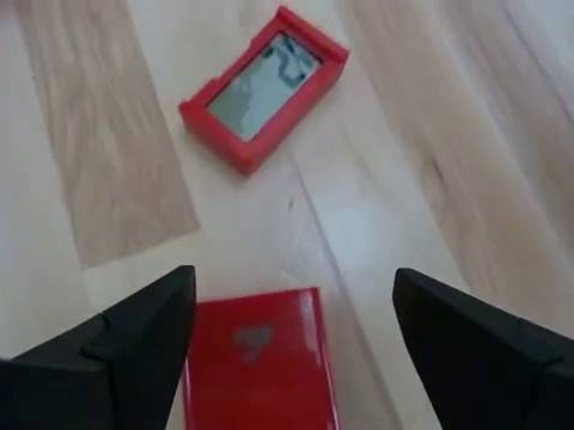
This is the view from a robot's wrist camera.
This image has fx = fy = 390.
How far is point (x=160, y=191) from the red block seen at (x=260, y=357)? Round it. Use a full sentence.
Measured point to point, point (x=160, y=191) and the red block seen at (x=260, y=357) are 0.07 m apart.
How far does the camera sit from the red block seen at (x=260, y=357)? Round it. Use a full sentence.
From the viewpoint of this photo, the red block seen at (x=260, y=357) is 0.12 m away.
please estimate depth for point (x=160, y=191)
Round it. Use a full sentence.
Looking through the camera, point (x=160, y=191) is about 0.15 m away.
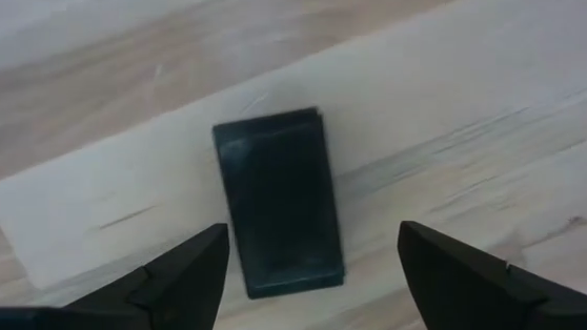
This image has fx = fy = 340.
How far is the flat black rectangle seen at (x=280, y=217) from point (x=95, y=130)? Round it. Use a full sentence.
Measured point to point, the flat black rectangle seen at (x=280, y=217) and point (x=95, y=130) are 0.07 m apart.
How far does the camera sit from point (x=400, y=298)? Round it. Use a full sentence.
From the viewpoint of this photo, point (x=400, y=298) is 0.14 m away.
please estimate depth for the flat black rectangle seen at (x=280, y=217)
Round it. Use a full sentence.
Looking through the camera, the flat black rectangle seen at (x=280, y=217) is about 0.11 m away.
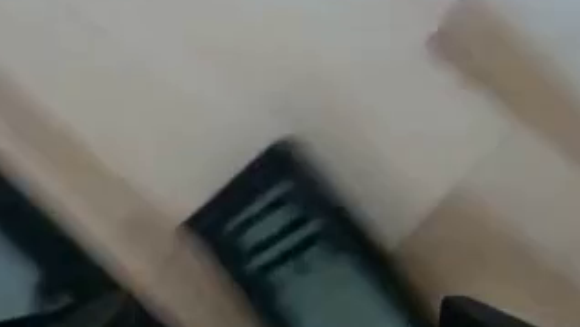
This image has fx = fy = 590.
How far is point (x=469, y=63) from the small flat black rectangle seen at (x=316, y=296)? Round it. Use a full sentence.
Measured point to point, point (x=469, y=63) and the small flat black rectangle seen at (x=316, y=296) are 0.06 m apart.
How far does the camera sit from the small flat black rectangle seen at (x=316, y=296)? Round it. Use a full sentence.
From the viewpoint of this photo, the small flat black rectangle seen at (x=316, y=296) is 0.14 m away.
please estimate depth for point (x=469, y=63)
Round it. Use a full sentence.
Looking through the camera, point (x=469, y=63) is about 0.14 m away.
